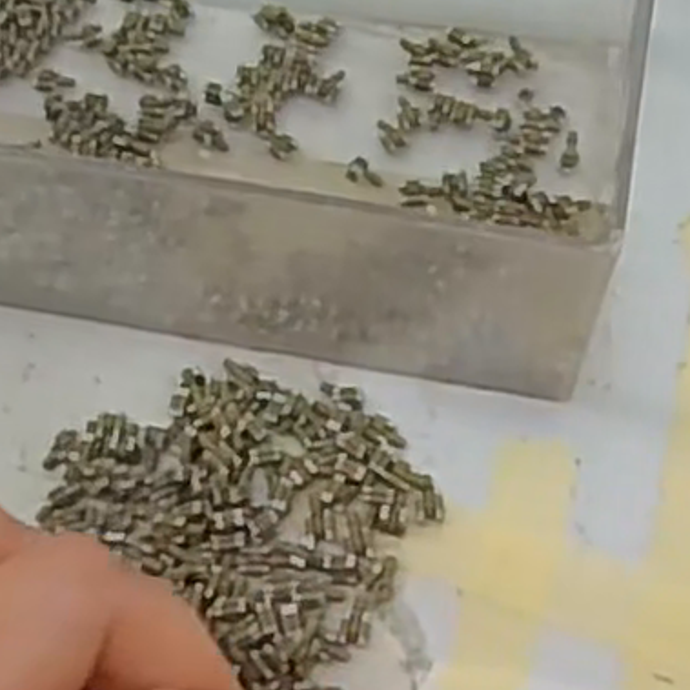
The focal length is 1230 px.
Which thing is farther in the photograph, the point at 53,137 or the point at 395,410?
the point at 53,137

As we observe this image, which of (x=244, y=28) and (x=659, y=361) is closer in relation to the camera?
(x=659, y=361)

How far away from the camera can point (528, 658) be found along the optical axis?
0.225 meters

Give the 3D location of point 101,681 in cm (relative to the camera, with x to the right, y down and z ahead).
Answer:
(-3.3, 4.5, 17.4)

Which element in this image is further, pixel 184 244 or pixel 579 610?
pixel 184 244

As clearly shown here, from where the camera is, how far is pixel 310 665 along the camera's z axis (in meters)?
0.226

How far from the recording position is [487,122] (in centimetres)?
26.2

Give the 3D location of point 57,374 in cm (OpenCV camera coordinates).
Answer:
(-5.8, 0.6, 25.4)

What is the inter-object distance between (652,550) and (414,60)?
115mm

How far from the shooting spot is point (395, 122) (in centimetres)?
26.4

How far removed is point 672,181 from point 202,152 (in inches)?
4.00

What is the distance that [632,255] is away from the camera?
25.2 centimetres

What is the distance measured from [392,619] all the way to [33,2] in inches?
6.37

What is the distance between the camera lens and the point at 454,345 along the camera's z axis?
0.240 metres

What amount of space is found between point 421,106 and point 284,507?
0.091 m

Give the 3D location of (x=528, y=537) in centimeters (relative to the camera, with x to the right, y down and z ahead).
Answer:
(3.4, 3.6, 23.3)

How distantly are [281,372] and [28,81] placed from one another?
0.093 m

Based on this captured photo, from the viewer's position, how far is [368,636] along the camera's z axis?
22.9 cm

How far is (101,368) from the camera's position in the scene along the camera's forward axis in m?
0.254

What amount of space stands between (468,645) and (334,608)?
25 mm

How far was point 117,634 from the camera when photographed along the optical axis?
172 millimetres
